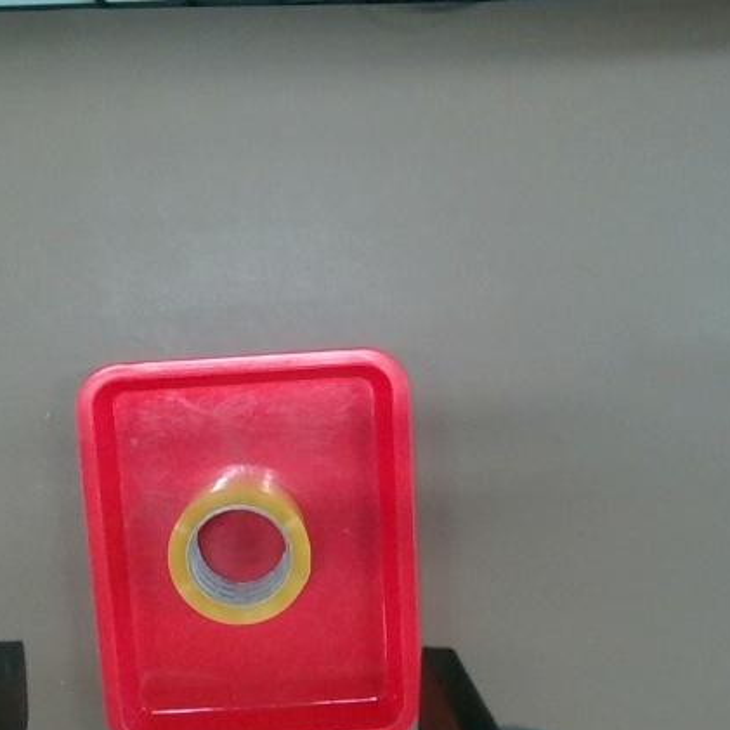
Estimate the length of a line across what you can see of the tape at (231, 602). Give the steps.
Real size ≈ 11.0 cm
Edges: (169, 549), (309, 549)
Size in the image = 309 - 169 = 140 px
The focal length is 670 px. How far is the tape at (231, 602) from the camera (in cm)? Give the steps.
Depth = focal length × real size / size in the image = 670 × 11.0 / 140 = 52.6 cm
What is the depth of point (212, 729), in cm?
57.3
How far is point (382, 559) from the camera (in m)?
0.57
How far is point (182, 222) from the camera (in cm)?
54.7
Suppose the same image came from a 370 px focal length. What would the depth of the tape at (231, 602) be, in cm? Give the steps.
Depth = focal length × real size / size in the image = 370 × 11.0 / 140 = 29.1 cm
